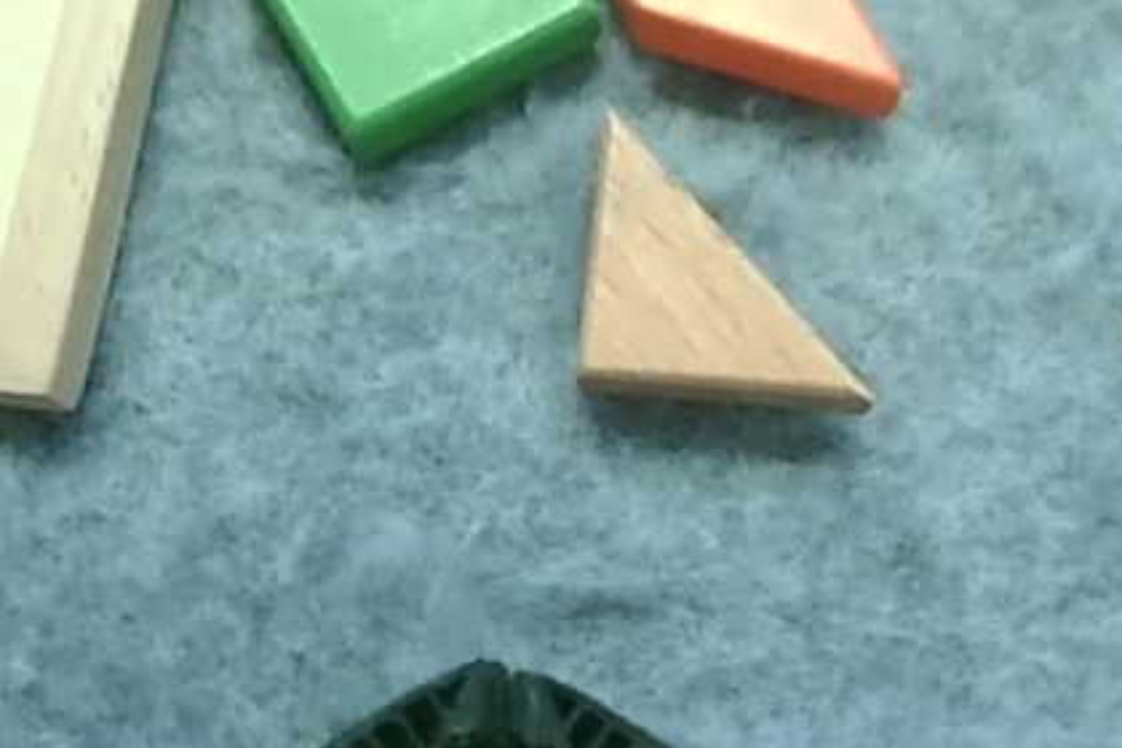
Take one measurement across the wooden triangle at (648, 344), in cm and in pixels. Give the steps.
Physical size: about 2.4 cm
Edge pixels: (596, 392), (744, 256)
Size in the image = sqrt((744 - 596)^2 + (392 - 256)^2) = 201 px
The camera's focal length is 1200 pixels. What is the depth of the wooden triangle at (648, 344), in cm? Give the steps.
Distance = focal length * physical size / size in the image = 1200 * 2.4 / 201 = 14.3 cm
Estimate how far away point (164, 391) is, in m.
0.153
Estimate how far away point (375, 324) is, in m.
0.154
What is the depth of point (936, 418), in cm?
15.0
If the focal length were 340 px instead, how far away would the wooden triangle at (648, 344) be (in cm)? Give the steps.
Distance = focal length * physical size / size in the image = 340 * 2.4 / 201 = 4.1 cm
